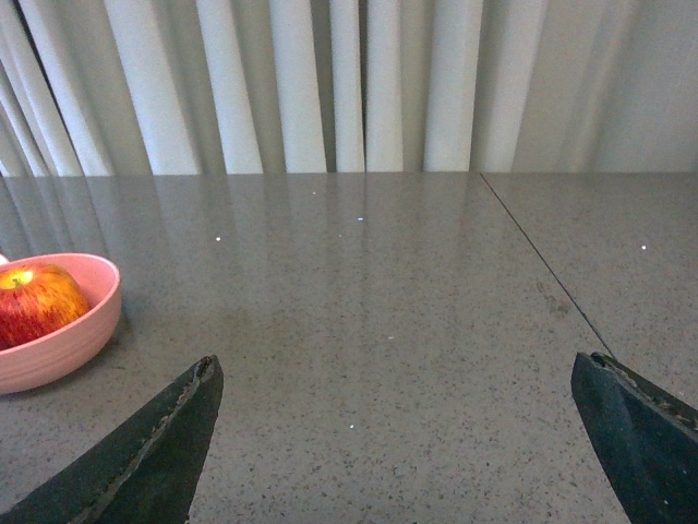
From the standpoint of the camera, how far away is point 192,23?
60.7 cm

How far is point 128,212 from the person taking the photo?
579mm

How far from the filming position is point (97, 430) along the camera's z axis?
0.894 feet

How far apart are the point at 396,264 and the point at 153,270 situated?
0.251m

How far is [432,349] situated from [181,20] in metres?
0.577

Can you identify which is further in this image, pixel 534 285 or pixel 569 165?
pixel 569 165

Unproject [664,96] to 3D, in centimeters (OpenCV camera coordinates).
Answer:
(48.7, -26.4, 66.5)

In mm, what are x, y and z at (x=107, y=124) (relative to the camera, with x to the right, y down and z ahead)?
(-383, -225, 681)

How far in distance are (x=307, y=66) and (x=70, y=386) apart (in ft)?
1.660

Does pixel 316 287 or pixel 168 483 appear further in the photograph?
pixel 316 287

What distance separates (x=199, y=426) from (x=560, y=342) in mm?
326

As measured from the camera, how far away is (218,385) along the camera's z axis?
3.79 inches

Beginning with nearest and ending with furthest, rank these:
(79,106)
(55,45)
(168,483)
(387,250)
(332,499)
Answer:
(168,483)
(332,499)
(387,250)
(55,45)
(79,106)

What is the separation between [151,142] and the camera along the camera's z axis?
0.682 metres

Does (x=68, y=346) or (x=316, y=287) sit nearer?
(x=68, y=346)

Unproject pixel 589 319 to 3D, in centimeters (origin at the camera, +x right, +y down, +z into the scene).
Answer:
(20.5, 4.4, 36.9)

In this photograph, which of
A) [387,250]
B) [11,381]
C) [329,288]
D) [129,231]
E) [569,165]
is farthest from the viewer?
[569,165]

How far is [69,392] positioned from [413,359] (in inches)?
9.68

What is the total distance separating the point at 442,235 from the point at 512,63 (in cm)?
30.4

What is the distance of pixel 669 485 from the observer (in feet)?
0.239

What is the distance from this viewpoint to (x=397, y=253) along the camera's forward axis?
471mm

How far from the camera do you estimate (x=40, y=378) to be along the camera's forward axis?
282mm

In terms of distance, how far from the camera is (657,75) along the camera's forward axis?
0.651 meters
